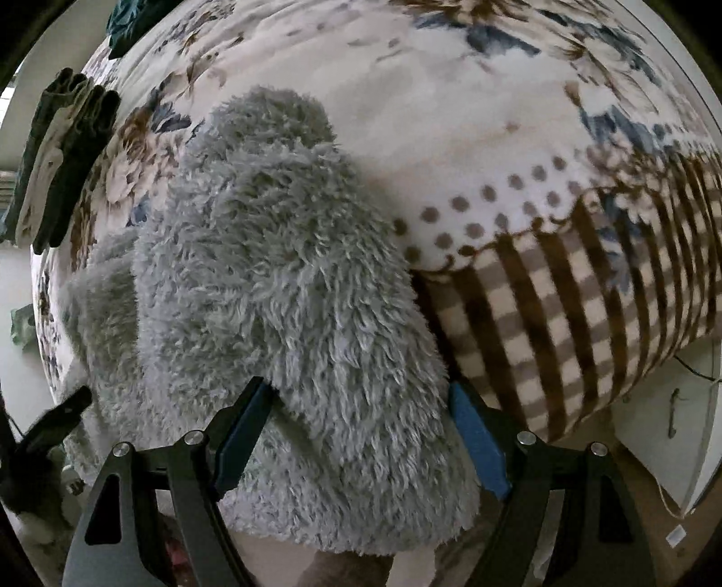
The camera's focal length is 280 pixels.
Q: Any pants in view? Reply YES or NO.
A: YES
